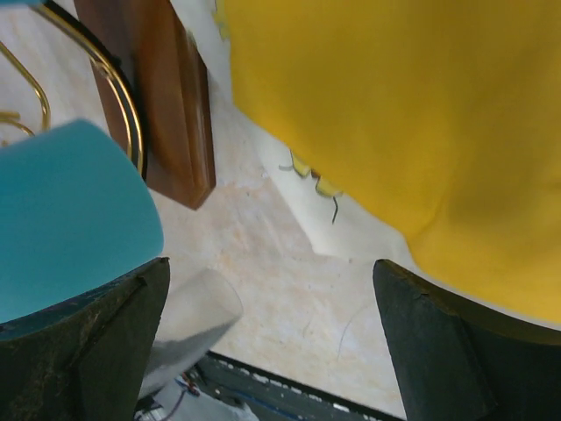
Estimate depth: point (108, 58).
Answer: ~25.1 centimeters
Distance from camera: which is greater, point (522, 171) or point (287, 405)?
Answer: Point (287, 405)
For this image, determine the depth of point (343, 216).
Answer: ~20.9 centimeters
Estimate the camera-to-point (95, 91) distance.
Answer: ~35.3 centimeters
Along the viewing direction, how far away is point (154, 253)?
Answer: ~18.2 centimeters
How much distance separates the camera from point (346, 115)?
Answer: ~17.1 centimeters
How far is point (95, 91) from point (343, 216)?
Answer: ~30.0 centimeters
